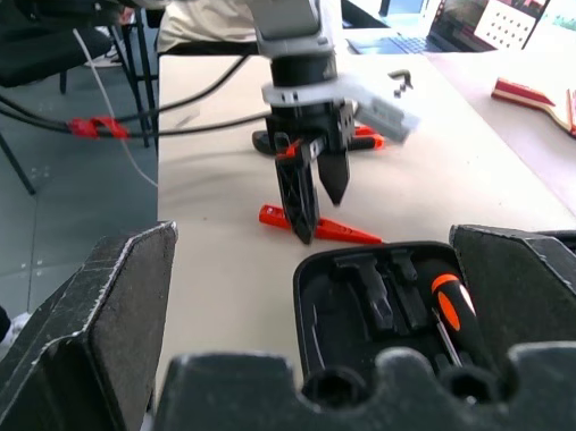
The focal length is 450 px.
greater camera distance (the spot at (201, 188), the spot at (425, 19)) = the spot at (425, 19)
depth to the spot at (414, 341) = 0.292 meters
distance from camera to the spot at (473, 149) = 0.459 meters
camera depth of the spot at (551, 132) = 0.488 meters
